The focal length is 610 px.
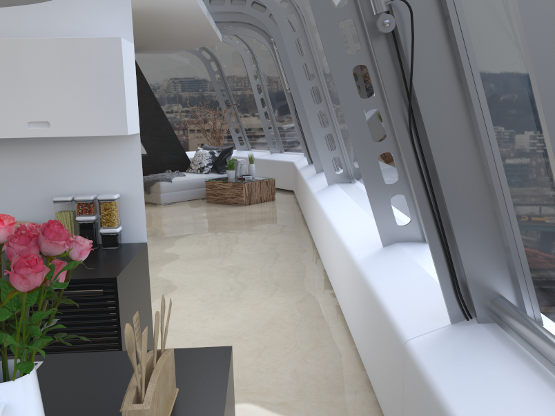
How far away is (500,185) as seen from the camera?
239 cm

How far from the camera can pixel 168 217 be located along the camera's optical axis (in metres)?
9.79

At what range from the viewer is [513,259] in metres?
2.44

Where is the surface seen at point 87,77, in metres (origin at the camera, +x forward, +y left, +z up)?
(3.30, 1.01, 0.69)

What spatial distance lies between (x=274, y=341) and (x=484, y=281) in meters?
2.19

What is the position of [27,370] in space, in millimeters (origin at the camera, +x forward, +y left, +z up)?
(1116, 448, -293)

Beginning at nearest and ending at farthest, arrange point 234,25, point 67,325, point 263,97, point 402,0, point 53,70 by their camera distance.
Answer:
point 402,0 → point 67,325 → point 53,70 → point 234,25 → point 263,97

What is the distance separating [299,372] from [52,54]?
2.34 m

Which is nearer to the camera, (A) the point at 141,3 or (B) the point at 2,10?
(B) the point at 2,10

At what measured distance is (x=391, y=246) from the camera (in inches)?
161

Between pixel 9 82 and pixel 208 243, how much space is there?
466 centimetres

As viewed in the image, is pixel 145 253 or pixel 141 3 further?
pixel 141 3

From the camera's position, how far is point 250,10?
28.6 ft

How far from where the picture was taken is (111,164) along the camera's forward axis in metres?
3.72

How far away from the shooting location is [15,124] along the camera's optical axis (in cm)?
333

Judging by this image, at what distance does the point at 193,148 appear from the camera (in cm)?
1422

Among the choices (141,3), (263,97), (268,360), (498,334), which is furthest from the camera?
(263,97)

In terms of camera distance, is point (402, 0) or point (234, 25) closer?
point (402, 0)

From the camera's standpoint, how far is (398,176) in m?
4.06

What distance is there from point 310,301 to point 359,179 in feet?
6.70

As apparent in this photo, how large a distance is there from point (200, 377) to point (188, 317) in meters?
3.23

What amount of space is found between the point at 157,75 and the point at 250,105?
7.20 ft

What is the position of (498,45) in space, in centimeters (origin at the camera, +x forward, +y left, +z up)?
(200, -73, 54)
